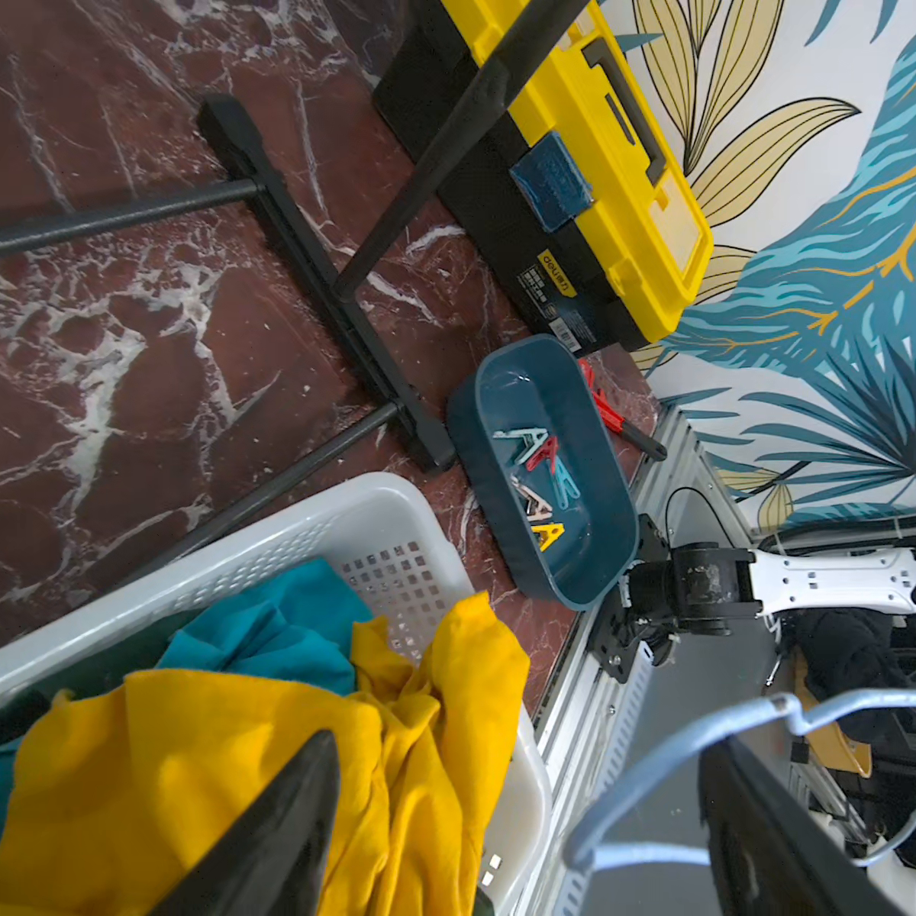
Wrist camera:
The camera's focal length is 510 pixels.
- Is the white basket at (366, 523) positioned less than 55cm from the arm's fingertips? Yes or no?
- yes
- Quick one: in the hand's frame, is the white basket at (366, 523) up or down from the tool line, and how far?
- down by 10.2cm
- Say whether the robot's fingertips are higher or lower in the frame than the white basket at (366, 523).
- lower
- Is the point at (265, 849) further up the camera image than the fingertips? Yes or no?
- no
